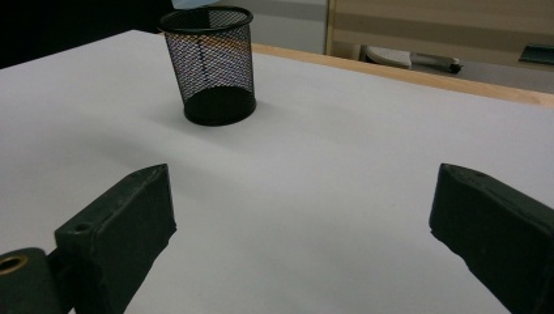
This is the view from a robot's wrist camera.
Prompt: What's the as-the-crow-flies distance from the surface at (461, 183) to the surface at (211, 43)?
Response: 8.9 inches.

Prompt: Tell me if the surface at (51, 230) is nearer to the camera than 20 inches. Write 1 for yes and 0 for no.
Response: 1

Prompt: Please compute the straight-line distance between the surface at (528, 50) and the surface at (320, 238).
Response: 53.8 inches.

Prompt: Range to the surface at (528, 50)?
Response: 42.4 inches.

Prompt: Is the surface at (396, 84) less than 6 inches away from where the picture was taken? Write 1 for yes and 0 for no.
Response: 0

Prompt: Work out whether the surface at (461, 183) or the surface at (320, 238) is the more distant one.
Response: The surface at (320, 238).

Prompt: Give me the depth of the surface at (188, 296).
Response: 6.3 inches.

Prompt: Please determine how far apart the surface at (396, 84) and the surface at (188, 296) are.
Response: 13.1 inches.

